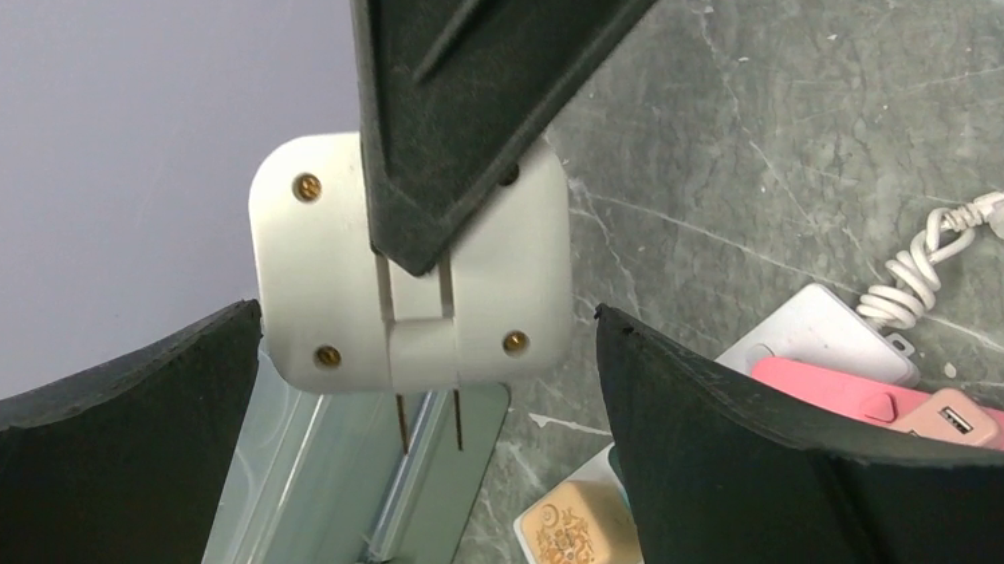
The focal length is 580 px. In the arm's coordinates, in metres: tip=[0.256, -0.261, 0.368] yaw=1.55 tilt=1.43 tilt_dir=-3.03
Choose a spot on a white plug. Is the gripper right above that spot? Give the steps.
White plug: pixel (374, 328)
Going straight down, the gripper lands at: (426, 313)
Offset right in the picture: about 0.009 m, after correcting for the viewing angle (in raw pixels, the point is left of the landing spot)
Offset up in the picture: about -0.013 m
Picture right, in the arm's axes = (cos(yaw), sin(yaw)) = (cos(1.55), sin(1.55)) = (0.021, 1.000)
Picture up, in the arm's axes = (-sin(yaw), cos(yaw)) = (-1.000, 0.021)
Move = offset right * picture right + offset up * picture up = 0.009 * (0.021, 1.000) + (-0.013) * (-1.000, 0.021) = (0.013, 0.009) m
New position = tip + move = (0.256, -0.261) + (0.013, 0.009) = (0.269, -0.252) m
Length of the move = sqrt(0.013^2 + 0.009^2) = 0.016 m
Lined up (within 0.02 m)? 0.016 < 0.02, so yes
